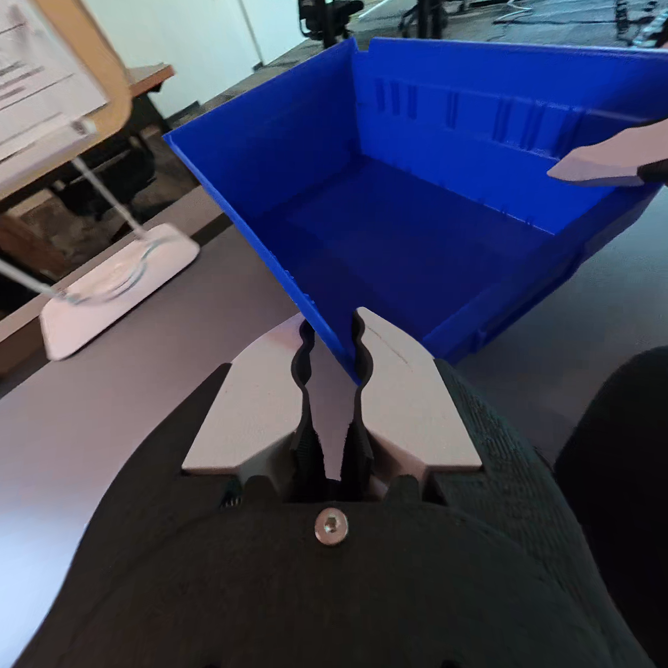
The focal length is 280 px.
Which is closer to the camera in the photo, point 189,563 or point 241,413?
point 189,563

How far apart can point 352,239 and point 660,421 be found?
0.800ft

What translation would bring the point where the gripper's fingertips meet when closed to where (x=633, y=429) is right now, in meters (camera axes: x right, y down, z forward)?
(0.160, 0.061, 0.006)

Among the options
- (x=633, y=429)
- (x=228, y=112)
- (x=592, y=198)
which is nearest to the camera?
(x=633, y=429)

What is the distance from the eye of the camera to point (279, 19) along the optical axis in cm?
381.6

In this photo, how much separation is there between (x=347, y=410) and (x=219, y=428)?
0.509 feet

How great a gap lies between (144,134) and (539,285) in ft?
16.547

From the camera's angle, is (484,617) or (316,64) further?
(316,64)

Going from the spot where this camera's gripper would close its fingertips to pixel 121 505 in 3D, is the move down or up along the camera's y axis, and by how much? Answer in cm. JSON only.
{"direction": "down", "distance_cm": 4.4}

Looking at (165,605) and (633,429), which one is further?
(633,429)

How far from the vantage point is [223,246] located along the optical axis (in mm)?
396

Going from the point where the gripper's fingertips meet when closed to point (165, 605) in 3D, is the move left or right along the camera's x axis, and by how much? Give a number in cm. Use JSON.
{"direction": "left", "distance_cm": 2.4}

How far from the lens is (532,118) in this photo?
7.62 inches

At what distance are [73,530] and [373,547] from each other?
0.300 meters

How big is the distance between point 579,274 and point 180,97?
495.3 cm

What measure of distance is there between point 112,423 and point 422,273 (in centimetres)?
32.1

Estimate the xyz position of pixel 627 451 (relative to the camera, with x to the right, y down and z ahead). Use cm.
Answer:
(15.2, 6.1, 14.5)

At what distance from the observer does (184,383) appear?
27.6 cm

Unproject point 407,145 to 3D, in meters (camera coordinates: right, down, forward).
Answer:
(0.077, -0.197, 0.293)

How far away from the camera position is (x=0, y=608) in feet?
0.665

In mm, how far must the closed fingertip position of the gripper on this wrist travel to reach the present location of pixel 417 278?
118

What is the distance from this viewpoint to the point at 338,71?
0.946 feet

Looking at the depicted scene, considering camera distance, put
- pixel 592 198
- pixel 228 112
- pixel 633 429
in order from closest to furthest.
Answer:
pixel 633 429
pixel 592 198
pixel 228 112

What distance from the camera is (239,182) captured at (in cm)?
30.1

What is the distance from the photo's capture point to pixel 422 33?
2353mm

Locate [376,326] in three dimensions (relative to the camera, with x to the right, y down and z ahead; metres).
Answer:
(0.017, -0.003, 0.111)

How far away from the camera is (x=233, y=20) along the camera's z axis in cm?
351.0
